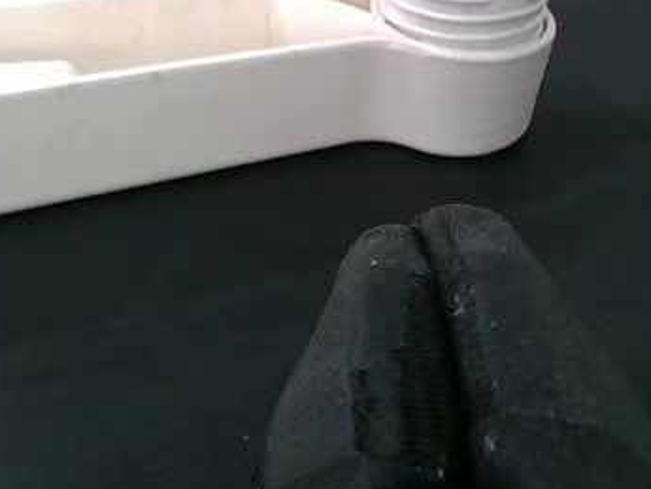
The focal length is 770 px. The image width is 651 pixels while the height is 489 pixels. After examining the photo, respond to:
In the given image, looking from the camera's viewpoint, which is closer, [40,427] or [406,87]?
[40,427]

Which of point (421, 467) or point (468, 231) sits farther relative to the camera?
point (468, 231)

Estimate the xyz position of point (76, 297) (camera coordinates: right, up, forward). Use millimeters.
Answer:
(-63, -13, 202)

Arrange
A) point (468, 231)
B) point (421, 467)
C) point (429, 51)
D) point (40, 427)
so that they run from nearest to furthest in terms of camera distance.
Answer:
point (421, 467)
point (468, 231)
point (40, 427)
point (429, 51)

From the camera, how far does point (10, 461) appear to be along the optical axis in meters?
0.169

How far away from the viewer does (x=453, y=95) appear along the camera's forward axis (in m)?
0.227

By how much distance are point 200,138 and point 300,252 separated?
0.148 feet

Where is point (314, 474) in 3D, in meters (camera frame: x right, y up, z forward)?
(-0.001, -0.018, 0.063)

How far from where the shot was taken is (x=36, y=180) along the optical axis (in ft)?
0.703

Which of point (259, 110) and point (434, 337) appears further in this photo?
point (259, 110)

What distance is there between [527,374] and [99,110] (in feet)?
0.548

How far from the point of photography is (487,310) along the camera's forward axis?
2.79 inches

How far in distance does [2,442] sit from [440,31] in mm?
151

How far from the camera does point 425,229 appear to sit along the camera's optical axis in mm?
89

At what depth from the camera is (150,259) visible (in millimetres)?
212

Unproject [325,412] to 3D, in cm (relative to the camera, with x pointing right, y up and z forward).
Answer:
(0.0, -1.4, 6.6)

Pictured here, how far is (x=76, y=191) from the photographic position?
22.2 centimetres

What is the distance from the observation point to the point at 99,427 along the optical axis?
0.576 feet

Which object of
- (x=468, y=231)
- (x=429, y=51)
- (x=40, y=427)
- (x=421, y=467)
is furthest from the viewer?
(x=429, y=51)

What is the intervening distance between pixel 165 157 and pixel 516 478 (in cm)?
18.1

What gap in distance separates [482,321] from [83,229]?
0.170m

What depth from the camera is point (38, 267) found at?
0.208 meters

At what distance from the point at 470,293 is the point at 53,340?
144 mm
